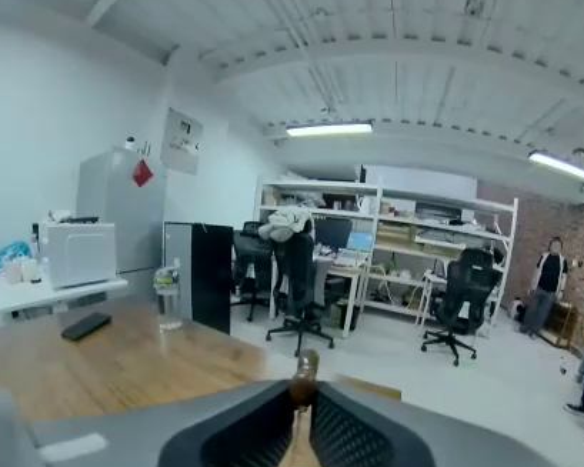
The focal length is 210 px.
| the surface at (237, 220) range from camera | 3.57 m. |
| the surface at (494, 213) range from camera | 2.73 m. |
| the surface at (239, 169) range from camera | 3.51 m. |
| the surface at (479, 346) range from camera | 1.93 m. |
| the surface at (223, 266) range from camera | 1.81 m. |
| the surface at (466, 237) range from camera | 2.86 m. |
